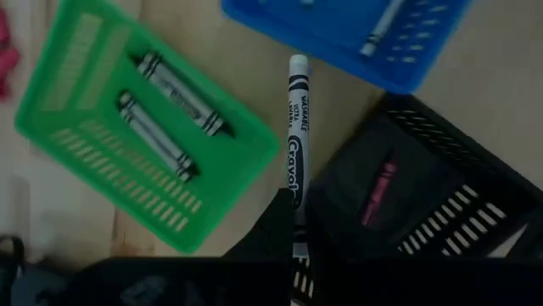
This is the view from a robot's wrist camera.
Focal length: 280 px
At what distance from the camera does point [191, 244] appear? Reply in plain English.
Roughly 19.6 cm.
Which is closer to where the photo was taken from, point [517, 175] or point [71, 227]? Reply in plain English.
It looks like point [517, 175] is nearer.
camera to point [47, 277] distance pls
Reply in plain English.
Point [47, 277] sits about 27.5 cm away.
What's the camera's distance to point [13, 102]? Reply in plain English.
Depth: 24.4 cm.
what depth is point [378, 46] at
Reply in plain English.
Approximately 18.5 cm.
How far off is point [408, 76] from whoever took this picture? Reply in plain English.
Around 14.0 cm.
